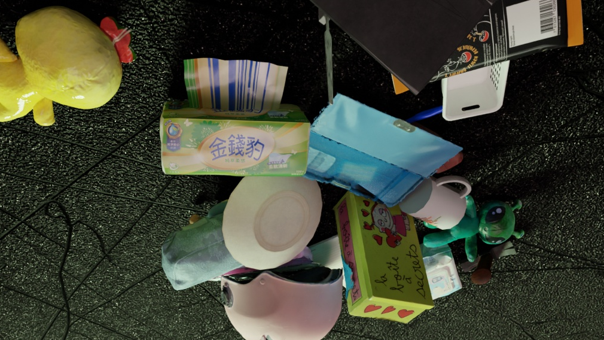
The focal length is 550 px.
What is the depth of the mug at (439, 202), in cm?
92.9
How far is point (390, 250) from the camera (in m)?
0.883
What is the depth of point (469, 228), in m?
0.976
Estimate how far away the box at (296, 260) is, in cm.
107.9
